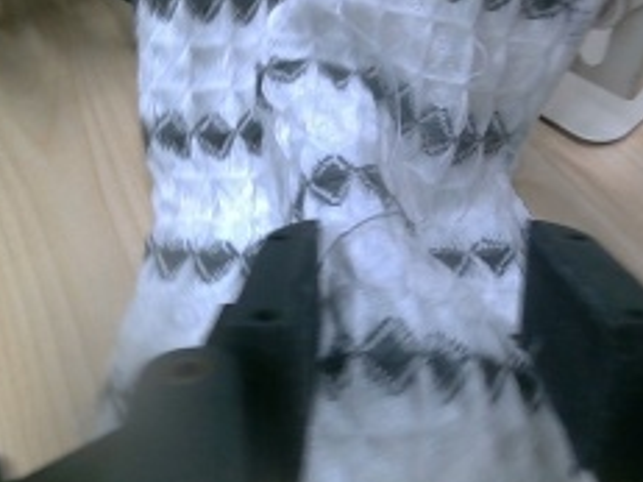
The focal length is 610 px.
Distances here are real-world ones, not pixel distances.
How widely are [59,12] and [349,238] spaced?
0.192 meters

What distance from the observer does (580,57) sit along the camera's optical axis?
0.458ft

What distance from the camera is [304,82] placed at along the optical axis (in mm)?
122

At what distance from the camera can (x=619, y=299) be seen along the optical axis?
71 mm

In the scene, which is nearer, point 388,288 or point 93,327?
point 388,288

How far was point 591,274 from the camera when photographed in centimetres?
7.8

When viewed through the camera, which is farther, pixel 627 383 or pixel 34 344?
pixel 34 344

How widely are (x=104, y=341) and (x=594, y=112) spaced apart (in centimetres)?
14.3

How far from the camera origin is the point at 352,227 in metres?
0.104

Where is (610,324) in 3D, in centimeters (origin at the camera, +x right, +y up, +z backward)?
(3.3, -1.0, -6.7)

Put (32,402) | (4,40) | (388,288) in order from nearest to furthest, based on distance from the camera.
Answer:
(388,288), (32,402), (4,40)

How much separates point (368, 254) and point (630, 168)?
0.095 m

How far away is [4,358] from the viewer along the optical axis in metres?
0.157

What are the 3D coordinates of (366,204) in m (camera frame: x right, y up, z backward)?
(0.008, 0.006, -0.106)

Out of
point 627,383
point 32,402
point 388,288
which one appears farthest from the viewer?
point 32,402

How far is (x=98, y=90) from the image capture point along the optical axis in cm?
20.8

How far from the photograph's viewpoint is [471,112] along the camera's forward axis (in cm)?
11.6

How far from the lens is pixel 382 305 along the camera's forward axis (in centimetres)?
9.4

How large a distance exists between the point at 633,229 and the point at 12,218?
0.171 m

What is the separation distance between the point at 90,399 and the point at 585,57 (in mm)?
142

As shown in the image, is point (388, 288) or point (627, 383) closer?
point (627, 383)

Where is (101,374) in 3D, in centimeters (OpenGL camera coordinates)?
(-5.2, -3.2, -14.9)

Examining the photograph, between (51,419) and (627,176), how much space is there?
0.154 meters
